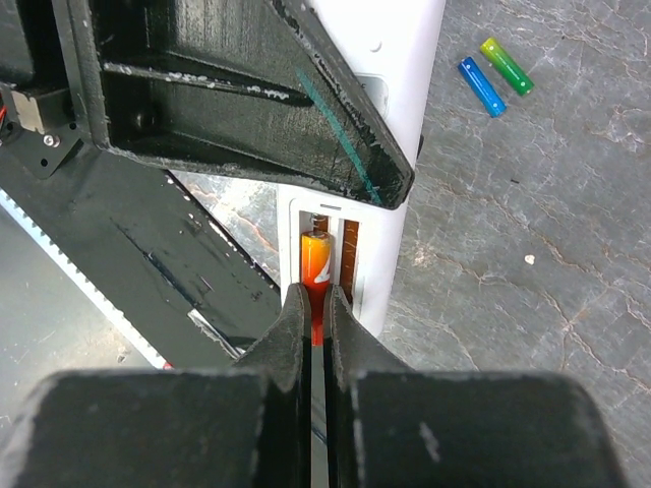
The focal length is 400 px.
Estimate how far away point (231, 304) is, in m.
0.317
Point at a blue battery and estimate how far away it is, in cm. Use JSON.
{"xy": [480, 85], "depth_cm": 25.9}
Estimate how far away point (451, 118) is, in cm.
27.3
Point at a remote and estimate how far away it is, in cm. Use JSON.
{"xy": [392, 112], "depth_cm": 10.3}
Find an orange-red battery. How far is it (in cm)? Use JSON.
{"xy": [316, 266], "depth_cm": 13.9}
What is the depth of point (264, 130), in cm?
10.5
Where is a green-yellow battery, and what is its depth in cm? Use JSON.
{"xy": [507, 65], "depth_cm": 25.4}
